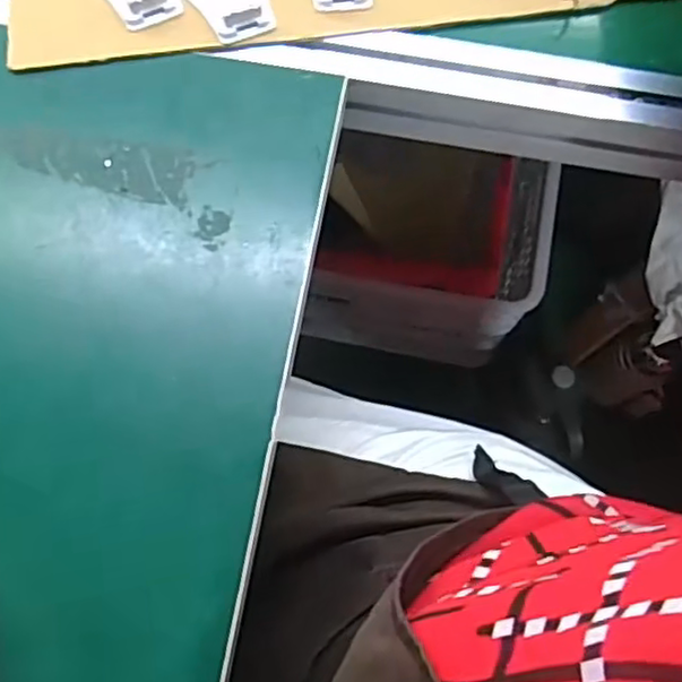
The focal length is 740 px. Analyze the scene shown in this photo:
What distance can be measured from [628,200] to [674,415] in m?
0.305

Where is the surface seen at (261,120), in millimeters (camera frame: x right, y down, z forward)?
(-48, -135, 440)

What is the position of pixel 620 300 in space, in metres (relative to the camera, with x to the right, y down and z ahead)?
(0.329, -0.049, 0.861)

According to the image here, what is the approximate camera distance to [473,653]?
242 mm

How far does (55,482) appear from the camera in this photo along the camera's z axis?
1.273 feet

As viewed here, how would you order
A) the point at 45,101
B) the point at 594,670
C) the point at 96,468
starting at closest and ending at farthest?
1. the point at 594,670
2. the point at 96,468
3. the point at 45,101

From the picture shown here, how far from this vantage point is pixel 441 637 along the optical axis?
25.7 cm

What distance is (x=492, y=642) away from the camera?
0.241 meters

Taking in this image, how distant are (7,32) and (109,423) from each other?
0.258m

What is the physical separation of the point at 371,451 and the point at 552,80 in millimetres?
292

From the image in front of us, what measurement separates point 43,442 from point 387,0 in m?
0.337

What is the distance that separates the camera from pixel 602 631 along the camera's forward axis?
209mm

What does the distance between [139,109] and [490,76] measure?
22.2 centimetres

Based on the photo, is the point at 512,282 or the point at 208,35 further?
the point at 512,282

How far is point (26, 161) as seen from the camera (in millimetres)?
431

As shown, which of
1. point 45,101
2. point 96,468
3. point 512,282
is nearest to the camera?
point 96,468

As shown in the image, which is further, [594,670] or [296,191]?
[296,191]

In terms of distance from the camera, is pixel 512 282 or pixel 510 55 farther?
pixel 512 282

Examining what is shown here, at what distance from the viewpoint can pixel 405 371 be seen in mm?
1128

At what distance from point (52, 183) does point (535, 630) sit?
1.147ft

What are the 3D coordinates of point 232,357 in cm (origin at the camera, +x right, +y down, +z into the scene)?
(-5.8, 0.8, 39.9)

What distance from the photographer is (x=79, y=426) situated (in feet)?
1.293

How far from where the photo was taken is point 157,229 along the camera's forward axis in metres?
0.419
